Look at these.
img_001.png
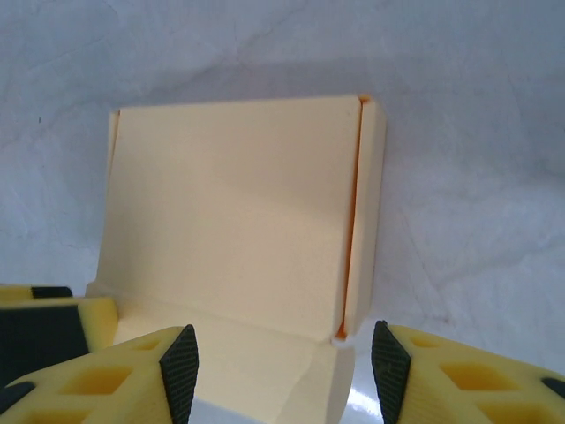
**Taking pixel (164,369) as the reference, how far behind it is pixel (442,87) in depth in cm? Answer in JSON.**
{"result_cm": 9.7}

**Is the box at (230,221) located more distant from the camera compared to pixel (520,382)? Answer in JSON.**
{"result": true}

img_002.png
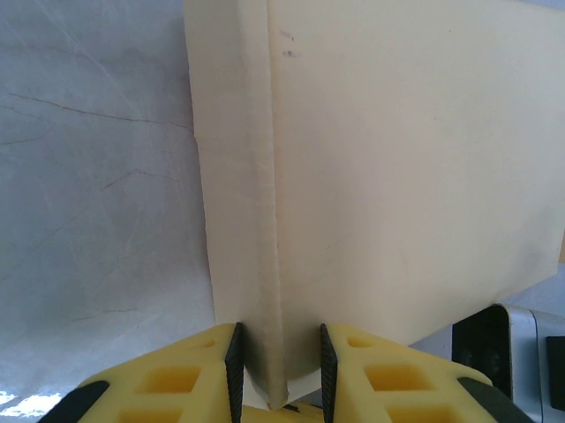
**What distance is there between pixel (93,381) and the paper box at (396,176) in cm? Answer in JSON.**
{"result_cm": 8.4}

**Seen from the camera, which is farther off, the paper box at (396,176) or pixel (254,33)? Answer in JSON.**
{"result": "paper box at (396,176)"}

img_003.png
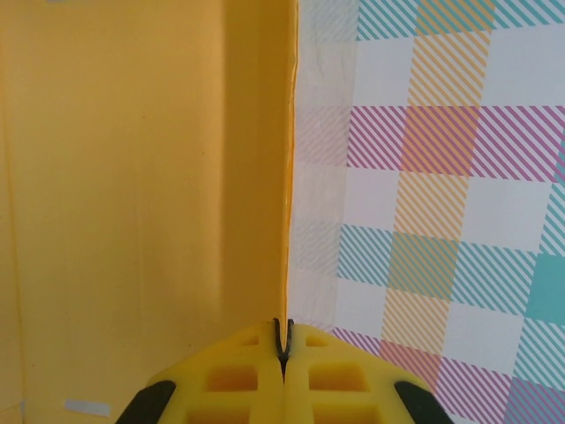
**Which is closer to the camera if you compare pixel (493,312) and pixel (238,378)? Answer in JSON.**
{"result": "pixel (238,378)"}

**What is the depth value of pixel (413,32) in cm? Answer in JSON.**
{"result_cm": 44.8}

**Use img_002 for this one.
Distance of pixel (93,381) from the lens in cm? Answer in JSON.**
{"result_cm": 6.2}

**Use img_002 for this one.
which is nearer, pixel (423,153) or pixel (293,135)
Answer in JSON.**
{"result": "pixel (293,135)"}

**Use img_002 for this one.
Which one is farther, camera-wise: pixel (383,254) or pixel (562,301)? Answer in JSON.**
{"result": "pixel (562,301)"}

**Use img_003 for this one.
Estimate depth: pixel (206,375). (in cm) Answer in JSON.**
{"result_cm": 6.8}

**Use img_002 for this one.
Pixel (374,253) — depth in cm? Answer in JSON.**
{"result_cm": 9.4}

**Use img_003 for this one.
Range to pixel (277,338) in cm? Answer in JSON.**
{"result_cm": 8.0}

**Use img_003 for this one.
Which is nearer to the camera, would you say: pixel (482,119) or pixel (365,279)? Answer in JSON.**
{"result": "pixel (482,119)"}

